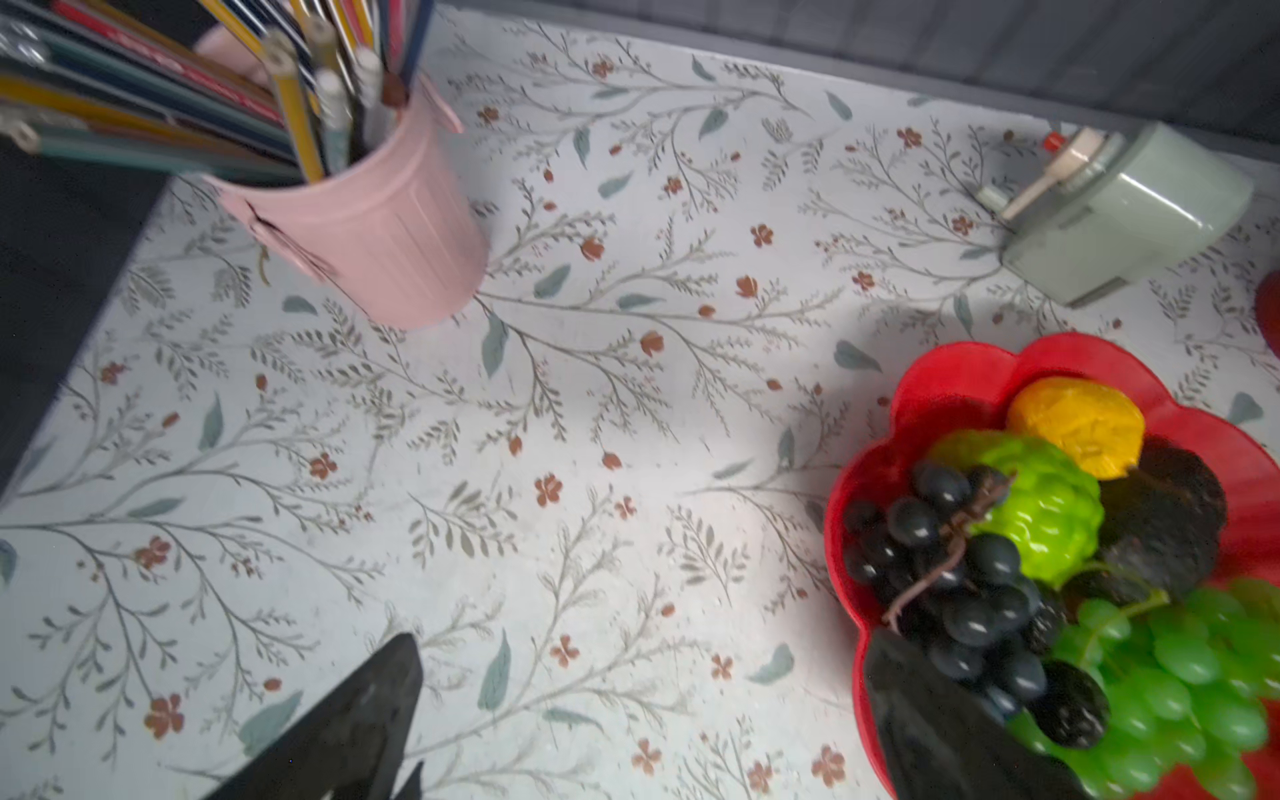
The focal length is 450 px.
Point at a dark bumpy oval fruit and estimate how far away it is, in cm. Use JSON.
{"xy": [1073, 709], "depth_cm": 18.0}
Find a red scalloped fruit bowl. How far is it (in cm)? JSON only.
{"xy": [957, 387], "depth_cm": 25.2}
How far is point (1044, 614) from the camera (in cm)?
19.2
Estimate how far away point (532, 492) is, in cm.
25.7
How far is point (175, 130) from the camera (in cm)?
15.5
